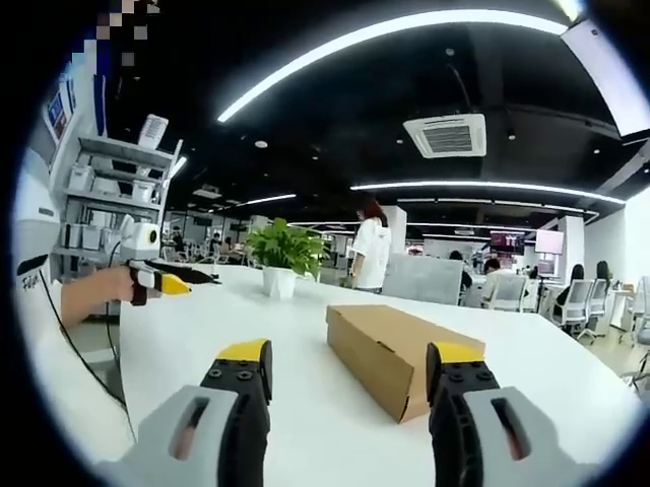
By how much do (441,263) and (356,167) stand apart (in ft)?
9.90

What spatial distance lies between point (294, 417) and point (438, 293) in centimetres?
104.8

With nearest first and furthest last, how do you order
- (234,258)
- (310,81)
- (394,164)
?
(310,81)
(394,164)
(234,258)

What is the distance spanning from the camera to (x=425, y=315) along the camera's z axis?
2.542 ft

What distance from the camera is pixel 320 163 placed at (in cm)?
370.4

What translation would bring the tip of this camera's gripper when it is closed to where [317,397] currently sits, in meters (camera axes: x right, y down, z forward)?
(-0.047, 0.163, 0.126)

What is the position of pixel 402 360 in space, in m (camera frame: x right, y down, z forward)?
(0.069, 0.131, 0.213)

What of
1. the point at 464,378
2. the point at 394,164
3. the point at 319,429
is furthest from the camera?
the point at 394,164

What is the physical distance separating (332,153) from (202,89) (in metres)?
2.32

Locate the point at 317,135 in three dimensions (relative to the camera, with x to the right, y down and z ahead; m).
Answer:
(-0.363, -1.643, 2.834)

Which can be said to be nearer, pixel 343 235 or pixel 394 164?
pixel 394 164

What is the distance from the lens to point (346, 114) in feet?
7.59

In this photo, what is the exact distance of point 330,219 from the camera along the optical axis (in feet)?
17.35

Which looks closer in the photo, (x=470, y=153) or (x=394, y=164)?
(x=470, y=153)

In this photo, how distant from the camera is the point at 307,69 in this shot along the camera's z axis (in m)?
1.60

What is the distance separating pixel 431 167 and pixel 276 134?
2.60 m

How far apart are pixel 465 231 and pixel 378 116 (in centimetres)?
405.4

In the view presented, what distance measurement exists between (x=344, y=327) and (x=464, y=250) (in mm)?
5627

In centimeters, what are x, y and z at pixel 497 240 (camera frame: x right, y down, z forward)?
(243.8, -9.2, 272.3)

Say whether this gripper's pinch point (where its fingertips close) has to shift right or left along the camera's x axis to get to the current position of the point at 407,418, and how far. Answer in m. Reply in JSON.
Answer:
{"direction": "right", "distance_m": 0.072}

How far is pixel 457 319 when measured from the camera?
2.360 feet

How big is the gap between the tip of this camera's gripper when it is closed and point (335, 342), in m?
0.32

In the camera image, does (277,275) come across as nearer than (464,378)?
No

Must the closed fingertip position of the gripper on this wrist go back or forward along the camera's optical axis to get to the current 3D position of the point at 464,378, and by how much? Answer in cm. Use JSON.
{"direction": "back", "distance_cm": 6.6}

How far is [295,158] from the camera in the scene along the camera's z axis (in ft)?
11.71

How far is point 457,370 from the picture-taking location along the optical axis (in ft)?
0.23

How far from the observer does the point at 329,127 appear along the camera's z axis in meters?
2.63
